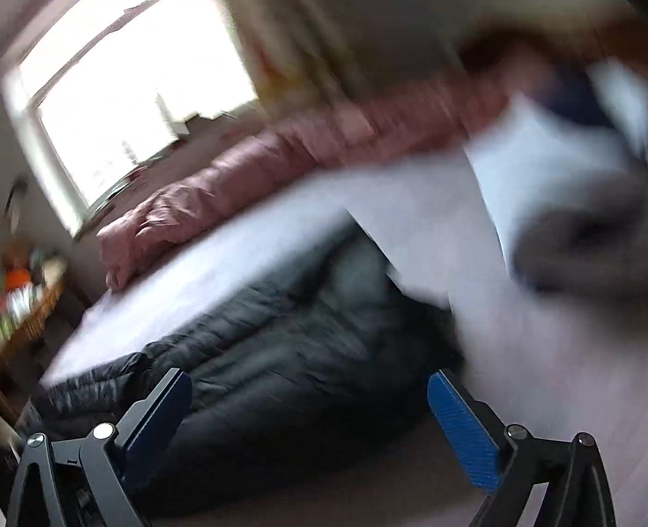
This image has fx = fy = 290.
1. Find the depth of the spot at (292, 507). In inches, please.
5.9 inches.
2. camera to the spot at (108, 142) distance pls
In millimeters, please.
1148 millimeters.
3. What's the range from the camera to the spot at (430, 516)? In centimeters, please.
11.6 centimeters.
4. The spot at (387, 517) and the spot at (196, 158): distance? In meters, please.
1.365 meters.
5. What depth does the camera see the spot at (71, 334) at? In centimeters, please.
118.1 centimeters.
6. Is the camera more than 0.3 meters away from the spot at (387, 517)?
No.
